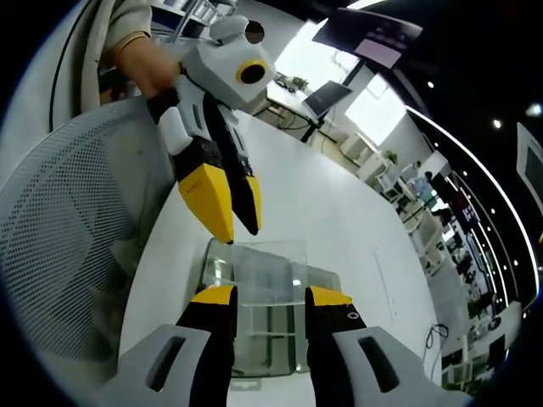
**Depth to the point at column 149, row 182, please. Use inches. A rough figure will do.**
9 inches, roughly.

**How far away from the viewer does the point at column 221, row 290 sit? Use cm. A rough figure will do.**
Roughly 9 centimetres from the viewpoint.

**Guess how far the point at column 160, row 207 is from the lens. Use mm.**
Looks like 255 millimetres.

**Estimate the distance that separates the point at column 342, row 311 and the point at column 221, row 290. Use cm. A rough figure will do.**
It's about 7 centimetres.

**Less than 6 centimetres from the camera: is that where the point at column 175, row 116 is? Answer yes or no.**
No

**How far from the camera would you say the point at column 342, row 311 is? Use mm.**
Somewhere near 72 millimetres.

